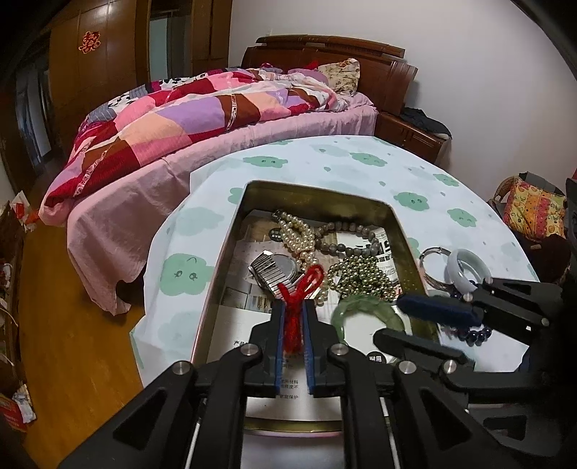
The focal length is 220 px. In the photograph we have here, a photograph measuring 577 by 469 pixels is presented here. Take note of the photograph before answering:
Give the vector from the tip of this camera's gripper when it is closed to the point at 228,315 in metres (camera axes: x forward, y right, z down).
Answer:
(0.023, -0.046, 0.014)

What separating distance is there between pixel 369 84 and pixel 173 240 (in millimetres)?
1870

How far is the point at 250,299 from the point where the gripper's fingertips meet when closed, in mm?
48

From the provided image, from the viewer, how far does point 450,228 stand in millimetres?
270

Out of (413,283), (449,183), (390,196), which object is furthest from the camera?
(449,183)

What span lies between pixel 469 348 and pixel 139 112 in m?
1.166

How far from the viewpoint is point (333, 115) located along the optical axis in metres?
1.119

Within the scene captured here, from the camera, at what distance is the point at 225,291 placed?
0.550ft

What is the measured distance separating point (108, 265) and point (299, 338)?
30.71 inches

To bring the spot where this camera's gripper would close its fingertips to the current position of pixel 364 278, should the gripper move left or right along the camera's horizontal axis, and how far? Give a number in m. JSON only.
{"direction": "right", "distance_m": 0.063}

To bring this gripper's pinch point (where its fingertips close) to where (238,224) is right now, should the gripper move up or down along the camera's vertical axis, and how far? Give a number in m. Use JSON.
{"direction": "up", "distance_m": 0.057}

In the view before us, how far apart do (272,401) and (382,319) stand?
0.354 feet

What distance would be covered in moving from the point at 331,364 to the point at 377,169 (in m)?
0.355

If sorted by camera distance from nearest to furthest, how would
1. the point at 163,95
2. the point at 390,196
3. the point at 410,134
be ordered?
the point at 390,196, the point at 163,95, the point at 410,134

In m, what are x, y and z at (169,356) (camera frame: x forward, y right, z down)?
(0.131, -0.089, 0.079)

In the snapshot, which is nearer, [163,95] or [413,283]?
[413,283]

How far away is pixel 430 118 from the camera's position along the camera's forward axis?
4.195 ft

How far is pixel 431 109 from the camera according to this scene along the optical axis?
4.199 ft

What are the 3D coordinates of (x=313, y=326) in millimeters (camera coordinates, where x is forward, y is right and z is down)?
(95, 10, 35)

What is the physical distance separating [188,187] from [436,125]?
1727 mm

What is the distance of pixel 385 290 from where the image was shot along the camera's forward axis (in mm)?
181

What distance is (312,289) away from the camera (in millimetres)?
133

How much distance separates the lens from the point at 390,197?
0.298 metres

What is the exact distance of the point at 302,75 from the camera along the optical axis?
118.8 centimetres

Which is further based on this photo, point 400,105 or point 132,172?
point 400,105

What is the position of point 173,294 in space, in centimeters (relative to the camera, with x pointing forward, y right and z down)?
(16.4, -9.7, 3.8)

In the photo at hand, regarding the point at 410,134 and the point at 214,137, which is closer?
the point at 214,137
